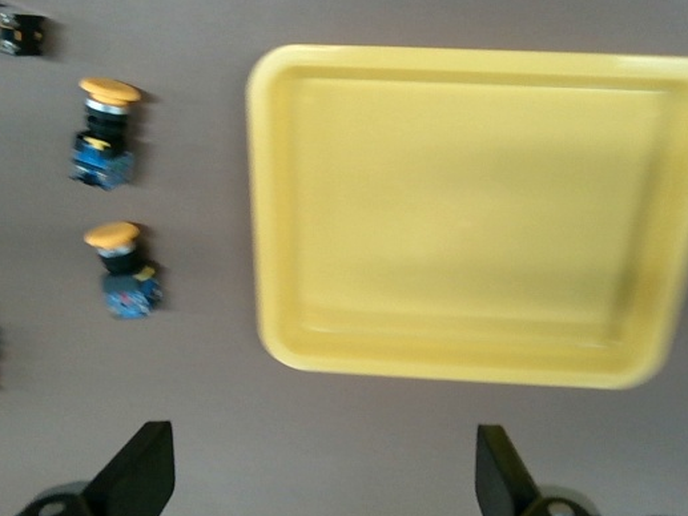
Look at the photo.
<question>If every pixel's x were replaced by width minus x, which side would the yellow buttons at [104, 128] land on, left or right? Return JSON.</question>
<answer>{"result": "right"}</answer>
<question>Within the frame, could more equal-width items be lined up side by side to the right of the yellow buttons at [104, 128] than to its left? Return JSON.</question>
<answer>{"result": "yes"}</answer>
